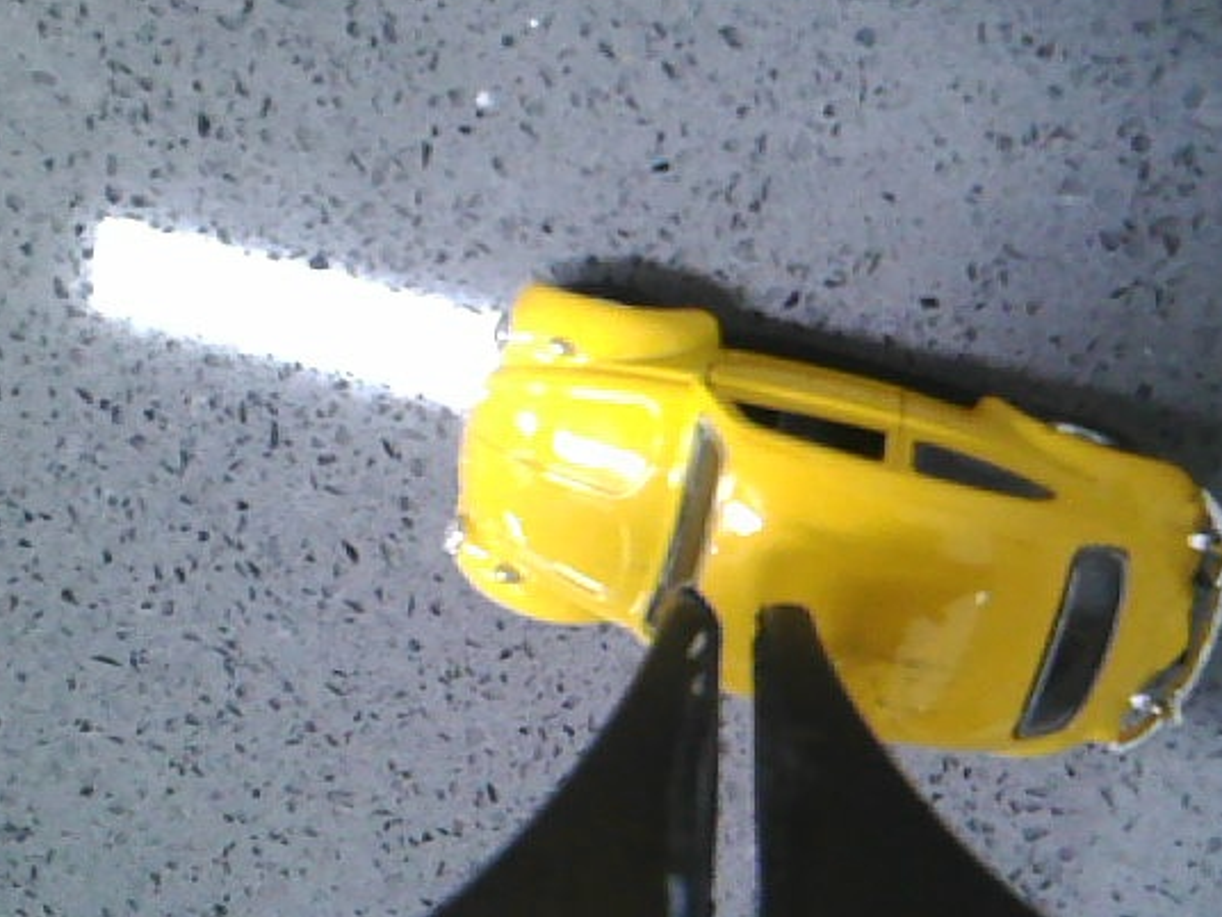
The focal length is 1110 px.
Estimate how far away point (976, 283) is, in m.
0.16
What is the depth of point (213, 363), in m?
0.18
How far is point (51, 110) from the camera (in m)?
0.17
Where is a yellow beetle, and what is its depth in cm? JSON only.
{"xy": [1015, 580], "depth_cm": 13.5}
